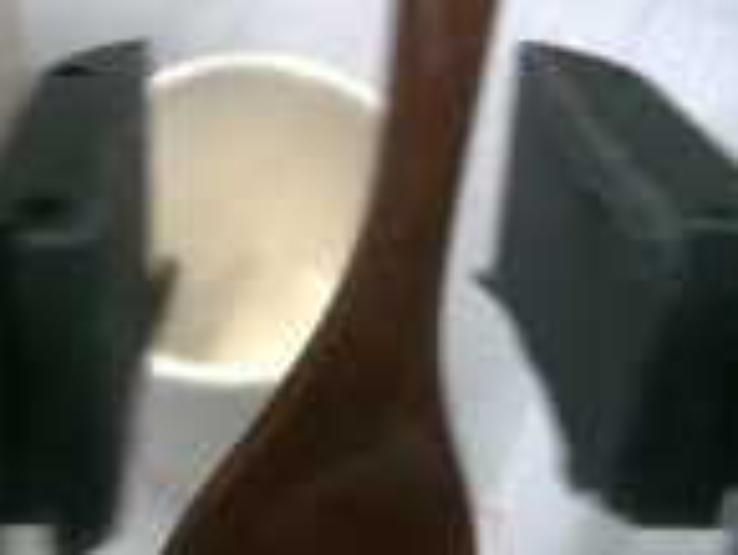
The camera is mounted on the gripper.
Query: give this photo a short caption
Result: wooden utensil between gripper jaws
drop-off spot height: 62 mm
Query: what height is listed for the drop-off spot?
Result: the drop-off spot height is listed as 62 mm.
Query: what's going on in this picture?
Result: a dark brown wooden utensil sits between two black gripper jaws, with a round cream container behind it on a white surface.
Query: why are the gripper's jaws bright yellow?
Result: they aren't yellow, the jaws are black or very dark grey.
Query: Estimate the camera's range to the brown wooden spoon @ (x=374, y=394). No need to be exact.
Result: Roughly 0.10 metres
